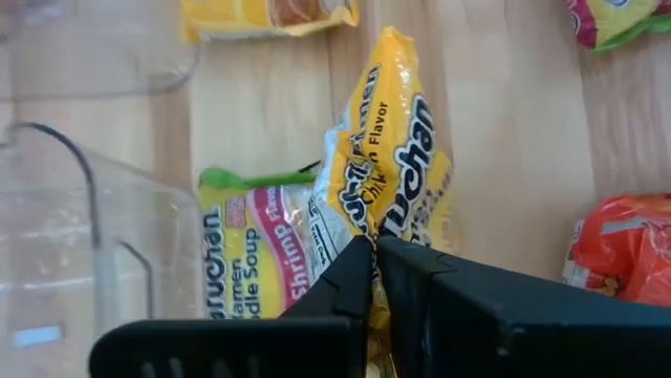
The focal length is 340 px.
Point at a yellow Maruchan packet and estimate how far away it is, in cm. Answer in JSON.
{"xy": [215, 19], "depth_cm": 20.7}
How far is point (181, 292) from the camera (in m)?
0.221
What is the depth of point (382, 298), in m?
0.091
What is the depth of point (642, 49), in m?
0.218
